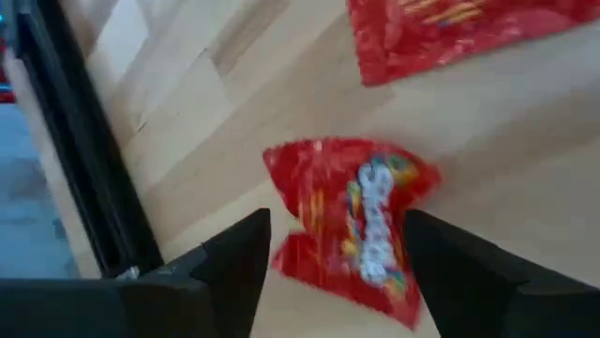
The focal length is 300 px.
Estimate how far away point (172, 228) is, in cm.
24.0
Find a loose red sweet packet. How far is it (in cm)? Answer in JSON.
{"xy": [361, 221], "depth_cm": 13.0}
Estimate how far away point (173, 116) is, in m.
0.216
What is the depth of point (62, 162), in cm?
28.6
